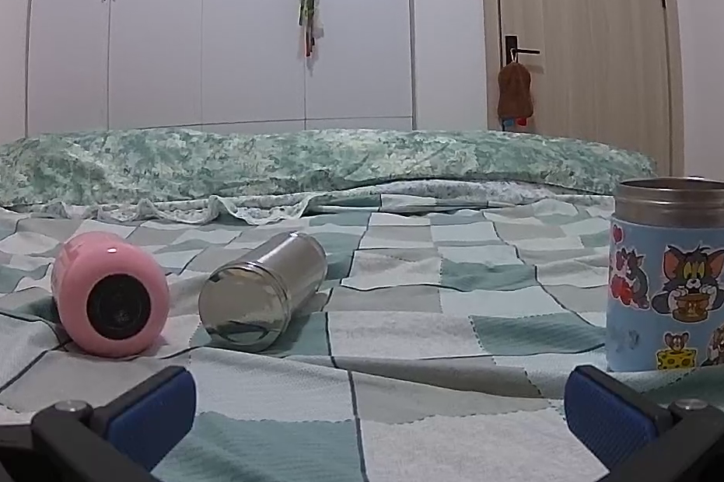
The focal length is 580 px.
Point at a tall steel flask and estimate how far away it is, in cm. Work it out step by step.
Location: (248, 303)
Endpoints: (245, 255), (286, 328)
Size in pixels = sqrt((286 - 245)^2 + (328 - 255)^2) = 84 px
Real size: about 5.6 cm
Depth = focal length * real size / size in pixels = 580 * 5.6 / 84 = 38.7 cm
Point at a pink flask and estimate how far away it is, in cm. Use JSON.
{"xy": [110, 289], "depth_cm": 35.0}
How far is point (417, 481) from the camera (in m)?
0.208
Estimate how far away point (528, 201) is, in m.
1.074
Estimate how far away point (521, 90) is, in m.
2.248
